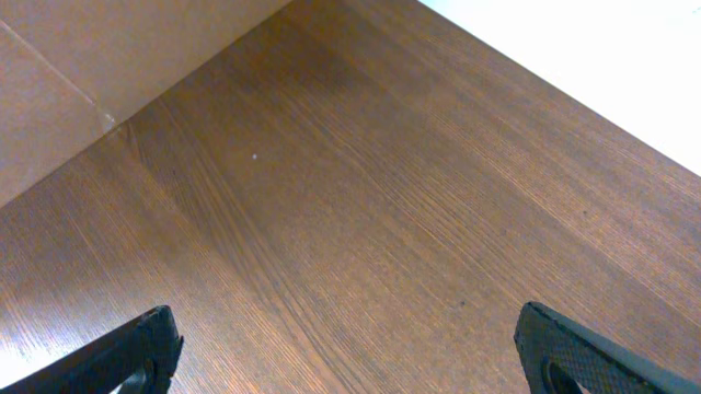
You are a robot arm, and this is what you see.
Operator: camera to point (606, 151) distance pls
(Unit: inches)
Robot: Somewhere near 15.9 in.
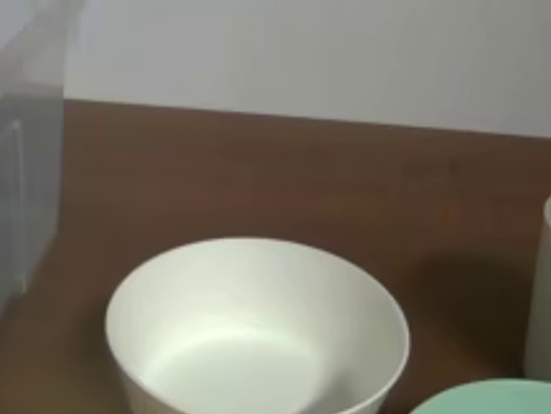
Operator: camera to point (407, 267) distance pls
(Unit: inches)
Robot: Somewhere near 18.1 in.
